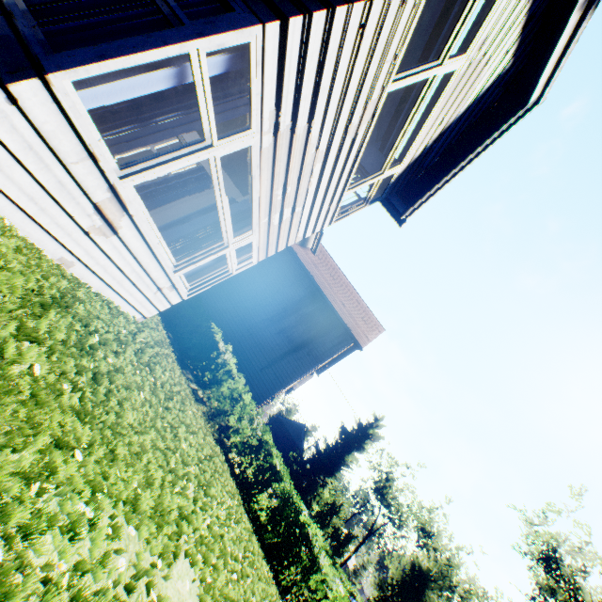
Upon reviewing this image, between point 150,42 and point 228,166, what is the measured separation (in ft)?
16.0

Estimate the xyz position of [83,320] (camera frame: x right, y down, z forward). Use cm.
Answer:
(-230, 20, 318)

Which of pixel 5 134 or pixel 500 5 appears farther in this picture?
pixel 500 5

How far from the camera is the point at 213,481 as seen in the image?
571cm

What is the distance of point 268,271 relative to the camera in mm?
15930

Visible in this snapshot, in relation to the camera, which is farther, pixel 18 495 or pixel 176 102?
pixel 176 102

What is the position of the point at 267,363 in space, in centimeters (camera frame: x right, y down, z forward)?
(-158, 297, 1427)

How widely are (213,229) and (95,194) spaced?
7.57 ft

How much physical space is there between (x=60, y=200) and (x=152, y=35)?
1577mm

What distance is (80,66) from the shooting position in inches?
78.7

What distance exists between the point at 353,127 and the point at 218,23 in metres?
2.37

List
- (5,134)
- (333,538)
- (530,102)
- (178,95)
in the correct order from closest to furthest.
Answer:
(5,134), (178,95), (530,102), (333,538)

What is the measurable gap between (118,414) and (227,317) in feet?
38.8

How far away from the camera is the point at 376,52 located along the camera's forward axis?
3344mm

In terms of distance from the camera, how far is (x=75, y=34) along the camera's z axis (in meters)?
2.45

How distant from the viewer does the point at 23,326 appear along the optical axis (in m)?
2.04

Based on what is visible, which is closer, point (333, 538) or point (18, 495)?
point (18, 495)

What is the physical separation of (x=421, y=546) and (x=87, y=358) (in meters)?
44.8

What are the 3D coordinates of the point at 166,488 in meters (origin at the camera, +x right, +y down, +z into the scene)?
(-1.58, 2.21, 3.55)

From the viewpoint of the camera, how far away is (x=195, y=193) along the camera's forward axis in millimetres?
6816

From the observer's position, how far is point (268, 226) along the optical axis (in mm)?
5234

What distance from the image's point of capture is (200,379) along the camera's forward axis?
32.1 ft

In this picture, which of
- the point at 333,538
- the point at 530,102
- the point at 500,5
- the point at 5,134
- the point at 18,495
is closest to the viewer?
the point at 18,495
